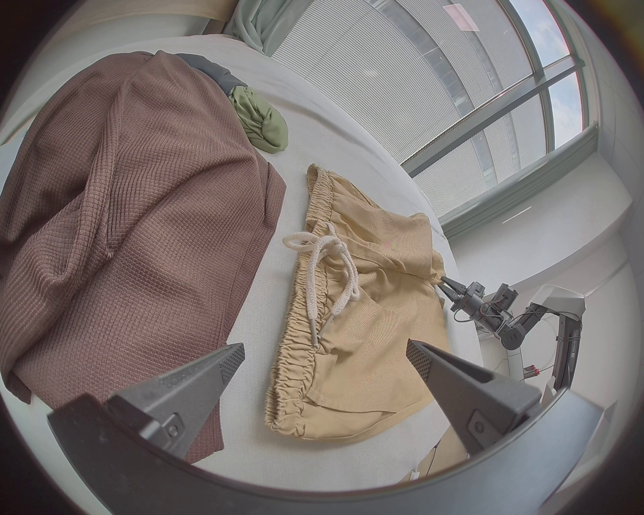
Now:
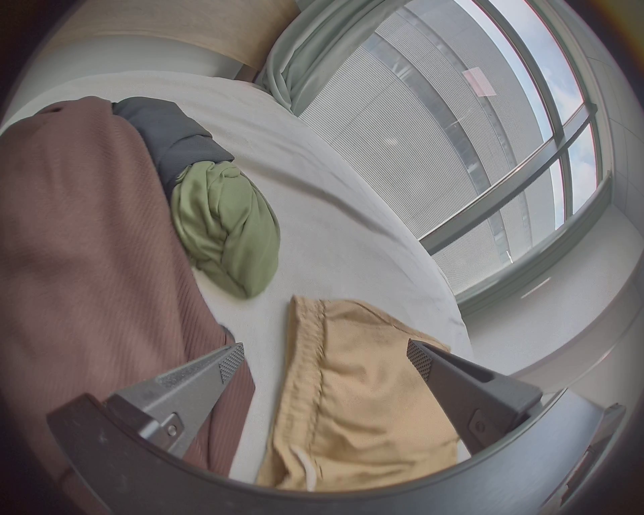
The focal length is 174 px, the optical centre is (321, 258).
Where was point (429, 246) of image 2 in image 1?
[410, 169]
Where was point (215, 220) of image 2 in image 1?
[256, 112]
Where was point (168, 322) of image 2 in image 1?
[247, 142]
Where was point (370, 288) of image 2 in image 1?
[349, 170]
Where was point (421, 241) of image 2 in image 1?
[402, 165]
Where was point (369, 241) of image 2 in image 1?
[347, 146]
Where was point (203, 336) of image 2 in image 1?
[259, 158]
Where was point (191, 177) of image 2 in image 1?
[237, 93]
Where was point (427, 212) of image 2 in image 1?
[406, 136]
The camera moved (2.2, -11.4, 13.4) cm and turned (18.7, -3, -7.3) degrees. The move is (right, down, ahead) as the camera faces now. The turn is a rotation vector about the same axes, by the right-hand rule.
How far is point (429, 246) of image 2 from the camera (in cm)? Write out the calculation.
Same point in image 1: (410, 169)
Lens distortion: too large to triangulate
Depth ≈ 121.4 cm
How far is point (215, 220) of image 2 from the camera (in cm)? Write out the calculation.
Same point in image 1: (256, 112)
Lens distortion: too large to triangulate
Depth ≈ 11.8 cm
